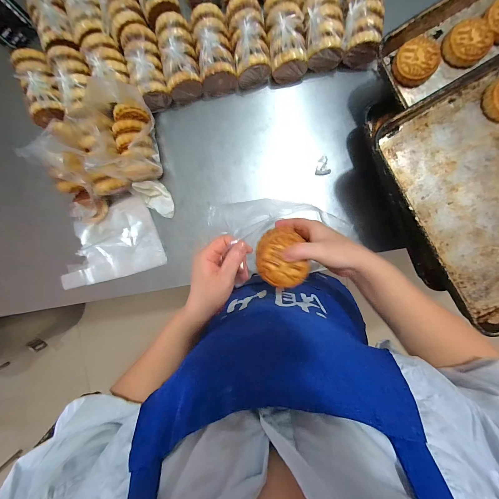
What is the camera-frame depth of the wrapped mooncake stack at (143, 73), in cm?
54.0
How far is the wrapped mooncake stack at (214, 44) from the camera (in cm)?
53.8
